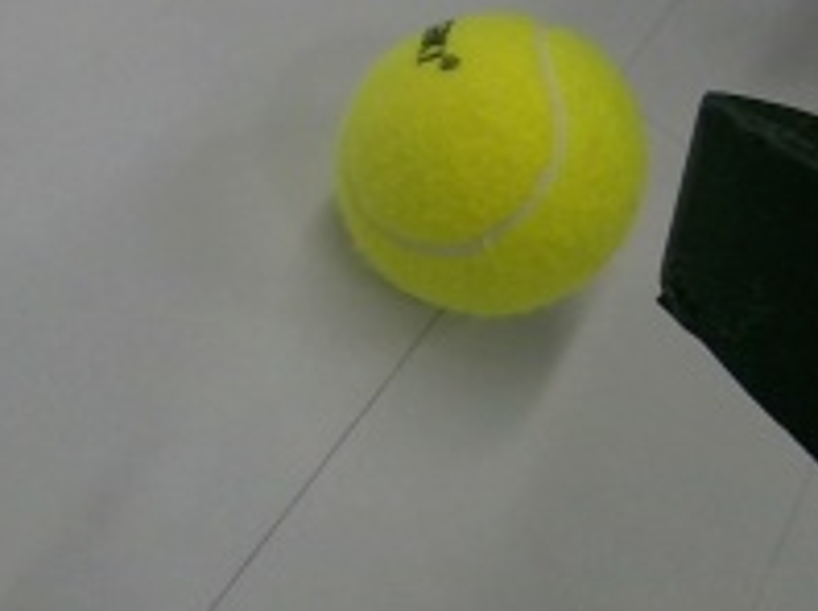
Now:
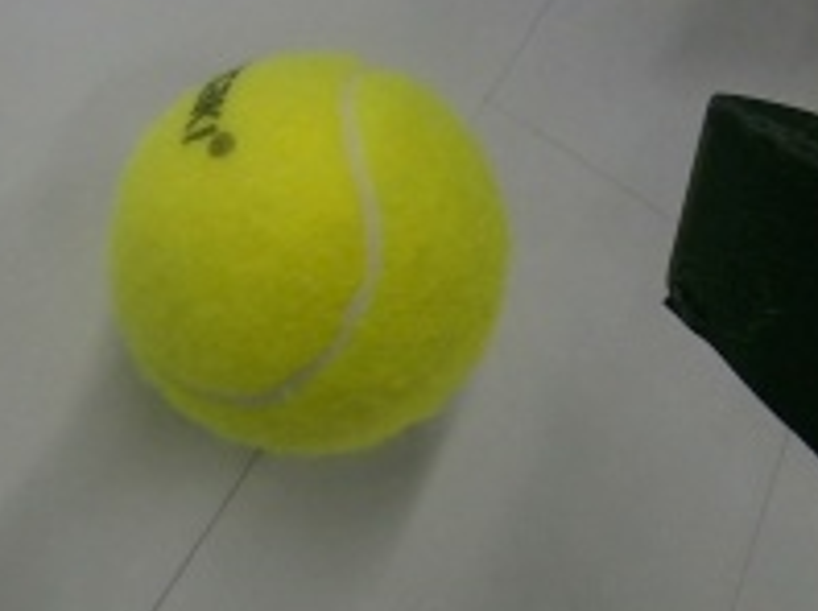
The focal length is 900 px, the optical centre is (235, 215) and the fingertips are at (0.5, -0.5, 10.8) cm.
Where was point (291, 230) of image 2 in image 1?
[503, 119]
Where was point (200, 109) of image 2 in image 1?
[427, 42]
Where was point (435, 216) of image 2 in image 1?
[604, 121]
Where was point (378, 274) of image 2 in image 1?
[562, 157]
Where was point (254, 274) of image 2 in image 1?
[473, 149]
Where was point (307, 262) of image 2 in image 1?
[514, 142]
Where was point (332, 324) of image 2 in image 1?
[527, 189]
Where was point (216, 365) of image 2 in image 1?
[436, 217]
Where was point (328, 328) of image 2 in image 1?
[524, 192]
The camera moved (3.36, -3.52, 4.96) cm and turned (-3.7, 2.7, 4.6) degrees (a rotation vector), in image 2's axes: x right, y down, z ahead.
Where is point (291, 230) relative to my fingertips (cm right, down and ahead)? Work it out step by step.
Same point in image 1: (503, 119)
Lens distortion: small
With the camera's turn undone = (503, 119) rotated by (3.7, -2.7, -4.6) degrees = (449, 42)
Disparity in y = 42 - 230 = -188 px
Pixels from centre = 42 - 215 = -173 px
Depth = (focal length * move down - pixels from centre * move ahead) / disparity = (900 * (-3.52) - (-173) * 4.96) / (-188) = (-3168 - (-858.08)) / (-188) = -2309.92 / (-188) = 12.3 cm
Right of the camera = (x - centre x) * depth / focal length = (291 - 235) * 12.3 / 900 = 0.8 cm
Down from the camera = (y - centre y) * depth / focal length = (230 - 215) * 12.3 / 900 = 0.2 cm
Offset = (right, down, depth) - fingertips = (0.8, 0.2, 12.3) - (0.5, -0.5, 10.8) = (0.3, 0.7, 1.5) cm
Between the fingers? maybe
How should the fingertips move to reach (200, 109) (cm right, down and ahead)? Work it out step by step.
Same point in image 1: (427, 42)
Lens distortion: small
With the camera's turn undone = (427, 42) rotated by (3.7, -2.7, -4.6) degrees = (369, -31)
Disparity in x = 369 - 200 = 169 px
Pixels from centre = 369 - 235 = 134 px
Depth = (focal length * move right - pixels from centre * move ahead) / disparity = (900 * 3.36 - 134 * 4.96) / 169 = (3024 - 664.64) / 169 = 2359.36 / 169 = 14.0 cm
Right of the camera = (x - centre x) * depth / focal length = (200 - 235) * 14.0 / 900 = -0.5 cm
Down from the camera = (y - centre y) * depth / focal length = (109 - 215) * 14.0 / 900 = -1.6 cm
Offset = (right, down, depth) - fingertips = (-0.5, -1.6, 14.0) - (0.5, -0.5, 10.8) = (-1.0, -1.1, 3.2) cm
Between the fingers? no
